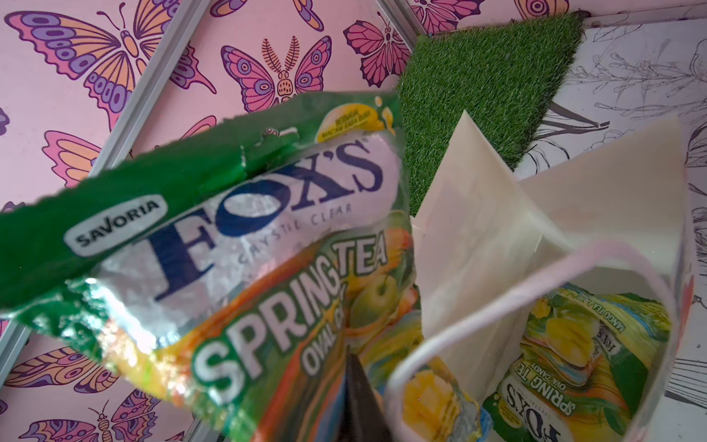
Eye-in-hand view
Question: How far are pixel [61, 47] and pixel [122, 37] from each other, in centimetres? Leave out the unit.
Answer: 7.3

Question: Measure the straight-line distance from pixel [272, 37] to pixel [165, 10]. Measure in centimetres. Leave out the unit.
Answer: 16.7

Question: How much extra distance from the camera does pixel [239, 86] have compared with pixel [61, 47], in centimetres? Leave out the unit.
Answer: 14.8

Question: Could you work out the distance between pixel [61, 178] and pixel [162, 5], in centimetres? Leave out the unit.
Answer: 27.4

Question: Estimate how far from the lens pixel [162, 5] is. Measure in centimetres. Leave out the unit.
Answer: 38.5

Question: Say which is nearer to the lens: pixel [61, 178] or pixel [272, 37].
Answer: pixel [61, 178]

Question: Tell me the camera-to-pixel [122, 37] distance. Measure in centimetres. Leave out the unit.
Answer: 37.1

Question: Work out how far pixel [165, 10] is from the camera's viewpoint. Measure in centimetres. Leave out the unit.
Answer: 38.9

